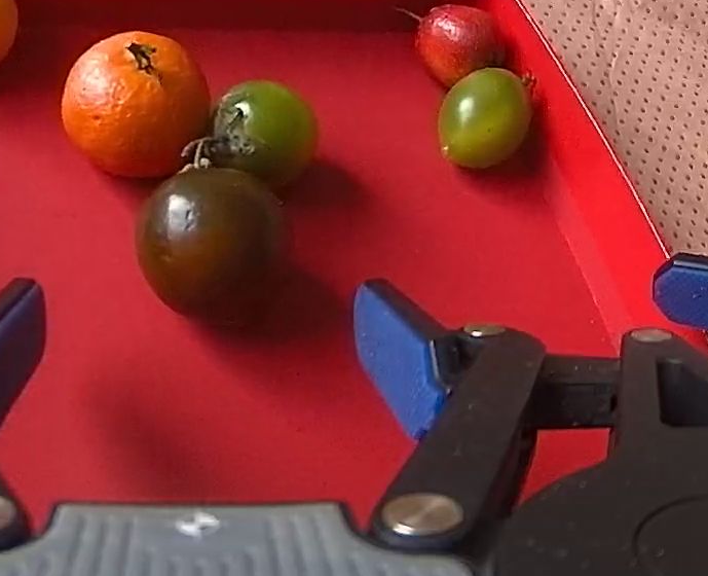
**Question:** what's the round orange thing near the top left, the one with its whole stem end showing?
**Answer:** it looks like a small orange citrus fruit, like a mandarin.

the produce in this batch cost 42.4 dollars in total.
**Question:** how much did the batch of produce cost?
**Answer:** it cost 42.4 dollars.

**Question:** Which one's further back, the green oval tomato seen at [482, 119] or the dark tomato seen at [211, 242]?
**Answer:** the green oval tomato

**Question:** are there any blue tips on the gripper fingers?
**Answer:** yes, the gripper fingers have blue tips.

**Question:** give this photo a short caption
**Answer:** gripper over fruit in a red tray

